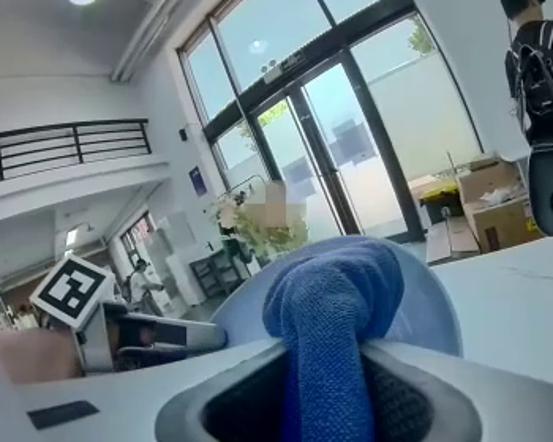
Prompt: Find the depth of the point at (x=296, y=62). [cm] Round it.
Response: 268 cm.

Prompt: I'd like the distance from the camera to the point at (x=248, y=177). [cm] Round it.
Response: 363 cm.

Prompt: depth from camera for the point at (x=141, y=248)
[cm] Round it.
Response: 531 cm.

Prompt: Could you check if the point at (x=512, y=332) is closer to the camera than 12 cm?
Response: No.

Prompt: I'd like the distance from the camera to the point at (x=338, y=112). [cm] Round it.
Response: 263 cm.

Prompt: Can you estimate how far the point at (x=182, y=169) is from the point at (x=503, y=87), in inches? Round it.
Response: 177 in.

